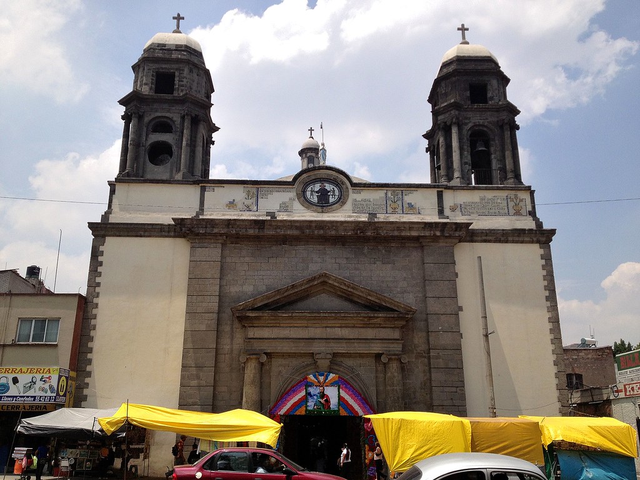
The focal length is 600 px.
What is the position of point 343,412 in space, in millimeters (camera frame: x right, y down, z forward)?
(728, 5366, 18641)

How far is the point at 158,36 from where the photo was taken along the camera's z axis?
2516cm

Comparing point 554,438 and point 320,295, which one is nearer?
point 554,438

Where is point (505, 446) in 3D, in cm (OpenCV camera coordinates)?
(414, 460, 1336)

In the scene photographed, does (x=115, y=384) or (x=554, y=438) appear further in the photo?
(x=115, y=384)

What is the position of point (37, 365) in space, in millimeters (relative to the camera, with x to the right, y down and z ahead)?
(-9025, 3999, 19156)

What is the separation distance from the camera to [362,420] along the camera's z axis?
18812 mm

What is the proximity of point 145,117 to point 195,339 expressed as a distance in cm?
939

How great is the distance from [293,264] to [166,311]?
453 centimetres

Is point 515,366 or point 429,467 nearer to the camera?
point 429,467

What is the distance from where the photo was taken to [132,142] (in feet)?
75.4

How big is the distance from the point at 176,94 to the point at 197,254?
280 inches

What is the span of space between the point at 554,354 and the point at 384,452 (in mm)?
9310

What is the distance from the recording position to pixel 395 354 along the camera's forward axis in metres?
19.3

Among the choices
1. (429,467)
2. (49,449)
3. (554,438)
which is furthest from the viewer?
(49,449)

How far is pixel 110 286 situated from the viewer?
803 inches

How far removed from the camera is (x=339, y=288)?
1994cm

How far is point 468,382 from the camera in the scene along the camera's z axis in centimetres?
1955

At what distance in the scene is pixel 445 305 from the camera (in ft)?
66.3

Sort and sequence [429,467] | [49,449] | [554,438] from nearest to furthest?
[429,467] → [554,438] → [49,449]

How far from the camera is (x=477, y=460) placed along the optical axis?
8.35 metres

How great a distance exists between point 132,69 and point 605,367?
29.0 metres

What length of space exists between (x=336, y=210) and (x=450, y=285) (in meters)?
4.78
